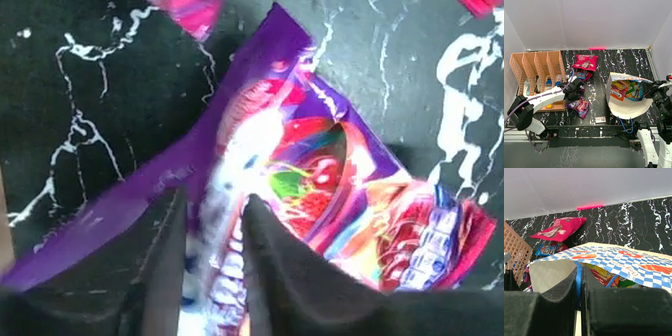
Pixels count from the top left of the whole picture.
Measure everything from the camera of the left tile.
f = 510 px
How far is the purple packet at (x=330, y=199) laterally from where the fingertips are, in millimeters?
38 mm right
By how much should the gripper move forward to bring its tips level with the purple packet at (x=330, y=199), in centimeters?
~0.9 cm
